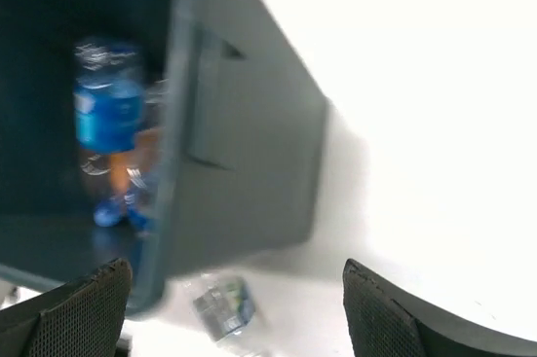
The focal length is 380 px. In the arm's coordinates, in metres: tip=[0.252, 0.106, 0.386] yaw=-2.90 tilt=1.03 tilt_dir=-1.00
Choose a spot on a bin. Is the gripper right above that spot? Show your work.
Bin: pixel (244, 130)
Spot straight below the gripper: (386, 254)
Error right in the image ≈ -0.059 m
Error up in the image ≈ 0.093 m
Image right, in the arm's axes = (cos(yaw), sin(yaw)) = (cos(-2.90), sin(-2.90)) = (-0.971, -0.239)
Image up, in the arm's axes = (-sin(yaw), cos(yaw)) = (0.239, -0.971)
Move = error right · image right + error up · image up = -0.059 · (-0.971, -0.239) + 0.093 · (0.239, -0.971) = (0.080, -0.076) m
New position = tip + move = (0.252, 0.106) + (0.080, -0.076) = (0.332, 0.030) m
Length of the move = √(0.080² + (-0.076)²) = 0.110 m
Lined up (within 0.02 m)? 0.110 ≥ 0.02, so no
